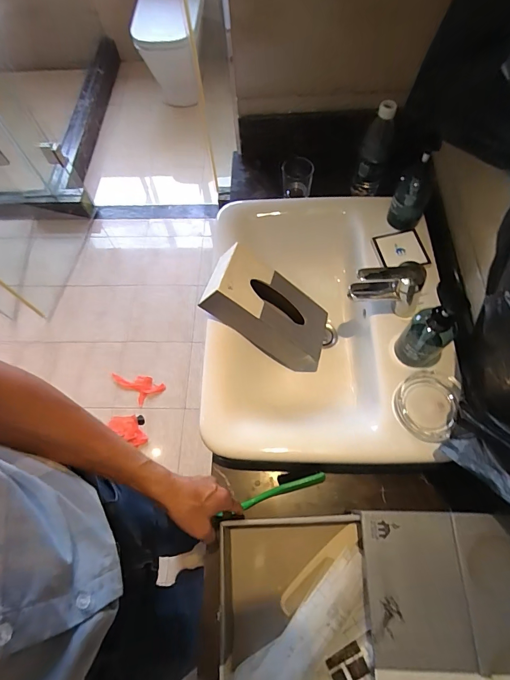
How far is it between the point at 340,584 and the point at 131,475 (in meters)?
0.323

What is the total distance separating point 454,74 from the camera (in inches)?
23.23

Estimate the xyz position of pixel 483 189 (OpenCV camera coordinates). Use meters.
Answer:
(0.383, -0.253, 0.592)

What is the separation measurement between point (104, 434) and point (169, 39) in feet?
6.941

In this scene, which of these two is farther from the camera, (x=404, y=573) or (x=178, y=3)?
(x=178, y=3)

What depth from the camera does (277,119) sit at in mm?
884

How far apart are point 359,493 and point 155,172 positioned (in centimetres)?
265.9

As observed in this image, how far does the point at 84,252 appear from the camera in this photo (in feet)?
5.716

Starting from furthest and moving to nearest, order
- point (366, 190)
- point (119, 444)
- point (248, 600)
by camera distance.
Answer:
point (366, 190), point (248, 600), point (119, 444)

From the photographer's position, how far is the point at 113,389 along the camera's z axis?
1.465 metres

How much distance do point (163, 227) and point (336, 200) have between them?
1.251 meters

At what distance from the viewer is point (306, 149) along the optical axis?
3.326 ft

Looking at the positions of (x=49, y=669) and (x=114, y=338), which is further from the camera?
(x=114, y=338)

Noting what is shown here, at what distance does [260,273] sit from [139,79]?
7.470 feet

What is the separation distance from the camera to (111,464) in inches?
16.60

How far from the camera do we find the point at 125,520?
454 millimetres

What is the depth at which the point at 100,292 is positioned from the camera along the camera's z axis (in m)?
1.648

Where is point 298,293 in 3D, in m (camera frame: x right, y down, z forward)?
(0.084, -0.090, 0.687)

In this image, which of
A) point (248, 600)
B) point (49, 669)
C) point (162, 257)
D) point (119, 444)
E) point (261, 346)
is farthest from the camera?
point (162, 257)

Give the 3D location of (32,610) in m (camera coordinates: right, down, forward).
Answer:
(-0.162, 0.197, 0.257)

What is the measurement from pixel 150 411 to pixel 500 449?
122.8 centimetres

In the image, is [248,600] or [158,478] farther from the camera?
[248,600]

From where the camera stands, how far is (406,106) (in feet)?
2.233
